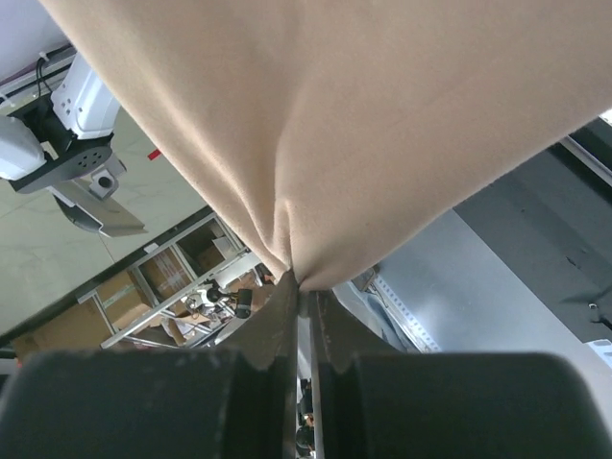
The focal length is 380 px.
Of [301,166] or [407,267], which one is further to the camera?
[407,267]

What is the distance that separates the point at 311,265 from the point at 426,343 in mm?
552

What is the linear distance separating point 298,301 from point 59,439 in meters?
0.094

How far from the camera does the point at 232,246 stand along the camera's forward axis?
2.920 metres

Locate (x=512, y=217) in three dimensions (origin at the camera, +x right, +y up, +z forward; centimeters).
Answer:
(17.0, 1.0, 30.6)

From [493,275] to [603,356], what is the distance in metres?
0.109

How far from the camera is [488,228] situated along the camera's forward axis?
0.336m

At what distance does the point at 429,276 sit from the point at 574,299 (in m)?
0.205

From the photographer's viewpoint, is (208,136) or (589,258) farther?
(589,258)

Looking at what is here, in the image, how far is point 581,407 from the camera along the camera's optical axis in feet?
0.097

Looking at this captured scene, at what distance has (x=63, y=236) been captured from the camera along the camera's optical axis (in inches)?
106.15

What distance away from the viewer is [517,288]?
1.172 feet

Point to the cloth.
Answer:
(335,124)

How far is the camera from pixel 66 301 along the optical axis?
8.682ft

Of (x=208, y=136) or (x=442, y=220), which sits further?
(x=442, y=220)

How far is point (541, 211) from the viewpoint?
0.918ft

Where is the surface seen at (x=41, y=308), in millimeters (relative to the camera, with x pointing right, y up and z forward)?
(-1838, -551, 2571)

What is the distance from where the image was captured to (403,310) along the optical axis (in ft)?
2.062
